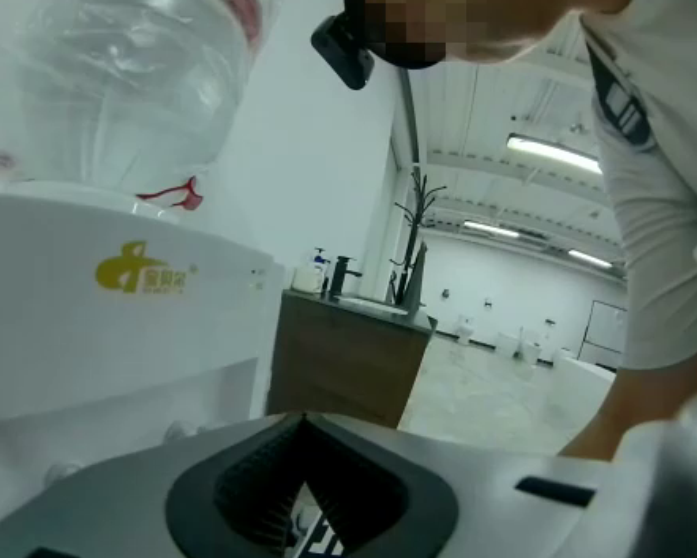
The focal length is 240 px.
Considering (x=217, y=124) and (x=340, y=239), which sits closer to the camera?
(x=217, y=124)

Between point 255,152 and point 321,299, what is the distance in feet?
1.600

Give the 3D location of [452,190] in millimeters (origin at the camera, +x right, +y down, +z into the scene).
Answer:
(1796, -1510, 3969)

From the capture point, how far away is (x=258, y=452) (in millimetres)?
65

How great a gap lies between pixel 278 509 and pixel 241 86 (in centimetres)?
33.3

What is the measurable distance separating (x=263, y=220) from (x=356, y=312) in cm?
37.8

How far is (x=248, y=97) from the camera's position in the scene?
426 millimetres

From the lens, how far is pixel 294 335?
2.619ft

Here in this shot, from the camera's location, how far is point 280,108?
526 mm

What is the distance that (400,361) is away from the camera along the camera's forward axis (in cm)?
67.9

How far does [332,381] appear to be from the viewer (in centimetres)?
75.6

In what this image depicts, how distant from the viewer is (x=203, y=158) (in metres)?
0.189

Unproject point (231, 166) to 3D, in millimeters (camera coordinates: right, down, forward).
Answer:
(-234, -241, 439)

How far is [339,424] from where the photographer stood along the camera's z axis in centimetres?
8.6

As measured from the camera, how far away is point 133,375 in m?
0.104

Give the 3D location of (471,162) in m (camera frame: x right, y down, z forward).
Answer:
(1.684, -1.572, 3.017)

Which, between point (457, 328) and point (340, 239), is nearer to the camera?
point (340, 239)

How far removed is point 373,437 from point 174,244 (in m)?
0.150

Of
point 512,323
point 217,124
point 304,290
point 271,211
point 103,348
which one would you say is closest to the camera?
point 103,348

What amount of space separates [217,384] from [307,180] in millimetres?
667

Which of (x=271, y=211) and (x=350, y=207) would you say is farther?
(x=350, y=207)

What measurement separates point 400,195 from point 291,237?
8.330ft

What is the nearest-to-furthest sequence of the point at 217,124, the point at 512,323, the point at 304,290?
the point at 217,124 → the point at 304,290 → the point at 512,323
